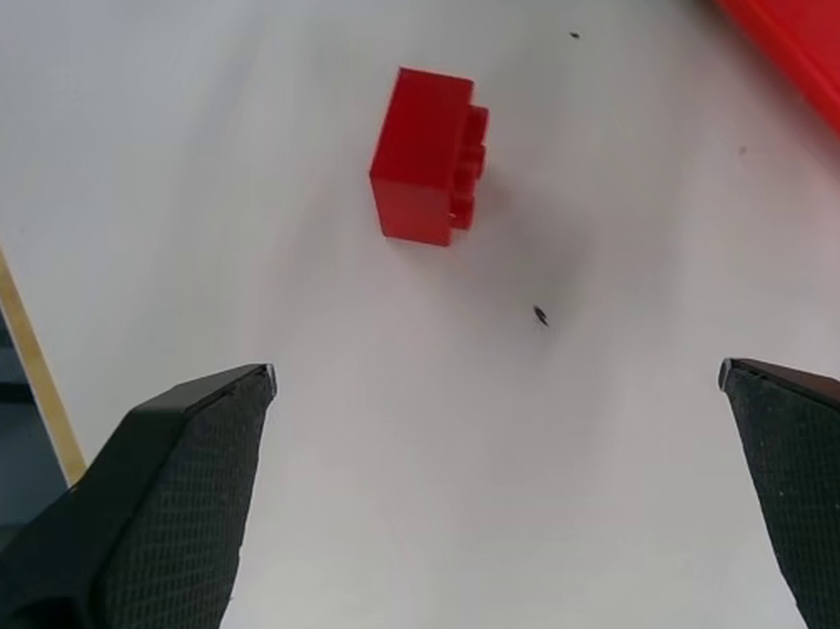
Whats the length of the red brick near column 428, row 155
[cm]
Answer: 4.4 centimetres
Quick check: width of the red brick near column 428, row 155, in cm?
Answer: 2.6 centimetres
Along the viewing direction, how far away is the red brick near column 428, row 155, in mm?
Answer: 154 millimetres
